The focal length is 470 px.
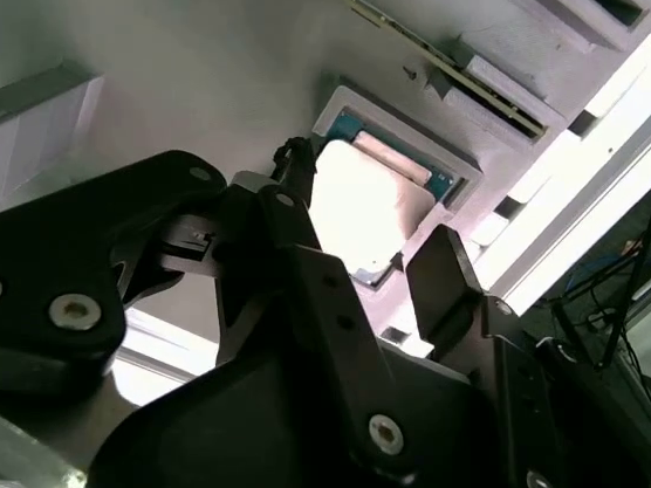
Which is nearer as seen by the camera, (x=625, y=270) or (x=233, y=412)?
(x=233, y=412)

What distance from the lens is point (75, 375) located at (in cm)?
6.3

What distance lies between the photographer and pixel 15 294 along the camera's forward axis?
6.4 centimetres

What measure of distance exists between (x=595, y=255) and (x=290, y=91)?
4.005 ft

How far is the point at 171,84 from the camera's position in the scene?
0.508 feet

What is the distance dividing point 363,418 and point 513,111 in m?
0.099

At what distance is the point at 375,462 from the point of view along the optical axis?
0.200ft

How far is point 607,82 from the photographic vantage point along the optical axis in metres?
0.152

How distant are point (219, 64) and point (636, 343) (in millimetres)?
1326

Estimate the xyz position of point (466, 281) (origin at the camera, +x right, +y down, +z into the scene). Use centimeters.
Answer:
(3.9, 1.0, 12.8)

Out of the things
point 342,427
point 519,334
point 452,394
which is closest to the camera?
point 342,427

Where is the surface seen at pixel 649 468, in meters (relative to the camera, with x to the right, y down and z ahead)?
(0.060, 0.042, 0.084)

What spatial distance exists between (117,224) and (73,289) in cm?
1.8

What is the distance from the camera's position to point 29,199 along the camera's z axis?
18.3 cm

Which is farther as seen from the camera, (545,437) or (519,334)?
(519,334)

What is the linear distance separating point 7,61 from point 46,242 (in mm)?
117

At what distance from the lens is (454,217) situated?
0.574 feet

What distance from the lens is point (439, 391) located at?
87mm

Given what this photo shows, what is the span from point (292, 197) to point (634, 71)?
12.5 centimetres

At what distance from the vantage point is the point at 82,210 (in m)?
0.083

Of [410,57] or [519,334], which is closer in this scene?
[519,334]

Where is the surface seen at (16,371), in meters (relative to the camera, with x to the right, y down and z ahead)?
(-0.040, 0.016, 0.060)

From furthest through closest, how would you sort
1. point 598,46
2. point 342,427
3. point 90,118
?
point 90,118 > point 598,46 > point 342,427
